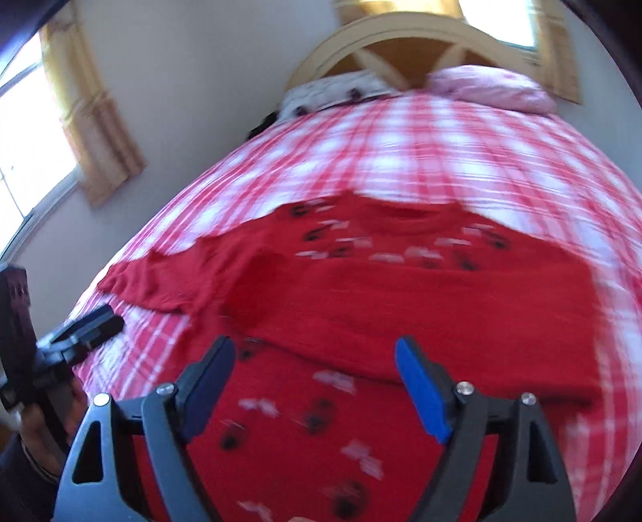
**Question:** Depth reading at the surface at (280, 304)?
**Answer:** 23 centimeters.

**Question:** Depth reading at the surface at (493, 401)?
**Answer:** 6 centimeters.

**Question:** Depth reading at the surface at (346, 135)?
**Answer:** 60 centimeters.

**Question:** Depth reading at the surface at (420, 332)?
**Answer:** 16 centimeters.

